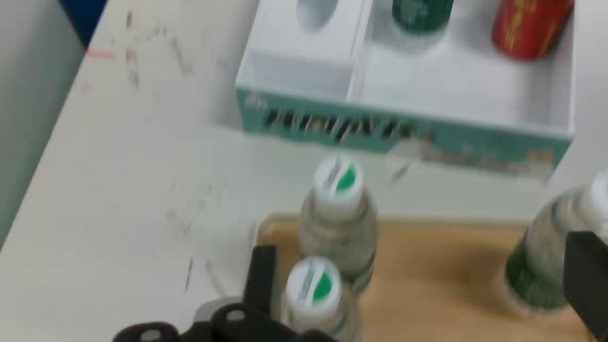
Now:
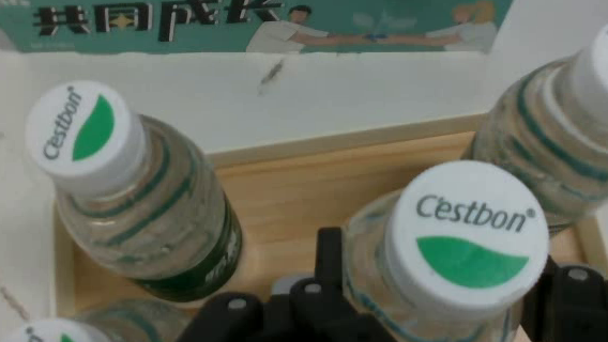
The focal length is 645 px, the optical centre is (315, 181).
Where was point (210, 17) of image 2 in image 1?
[372, 131]
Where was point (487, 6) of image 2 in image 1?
[549, 153]
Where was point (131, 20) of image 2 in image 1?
[323, 125]
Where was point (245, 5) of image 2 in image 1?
[396, 127]
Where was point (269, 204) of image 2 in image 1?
[388, 252]
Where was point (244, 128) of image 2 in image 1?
[378, 203]
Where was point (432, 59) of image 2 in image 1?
[509, 179]
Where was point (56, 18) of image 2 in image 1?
[278, 117]
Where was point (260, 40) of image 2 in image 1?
[397, 149]
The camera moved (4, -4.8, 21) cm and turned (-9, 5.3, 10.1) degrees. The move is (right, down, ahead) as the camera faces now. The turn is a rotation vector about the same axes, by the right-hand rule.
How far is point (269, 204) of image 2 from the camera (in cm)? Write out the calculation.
In image 1: (388, 252)
Lens distortion: small
With the camera's turn undone = (388, 252) rotated by (9, -5.3, -10.1) degrees = (330, 142)
Shift in y = 142 - 204 = -62 px
Pixels from centre = 142 - 181 = -39 px
Depth = (focal length · move down - pixels from centre · move ahead) / shift = (645 · (-4.8) - (-39) · 21) / (-62) = (-3096 - (-819)) / (-62) = -2277 / (-62) = 36.7 cm
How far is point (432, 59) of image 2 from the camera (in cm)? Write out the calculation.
In image 1: (509, 179)
Lens distortion: small
With the camera's turn undone = (509, 179) rotated by (9, -5.3, -10.1) degrees = (436, 50)
Shift in y = 50 - 59 = -9 px, too small to triangulate
Depth ≈ 41.1 cm
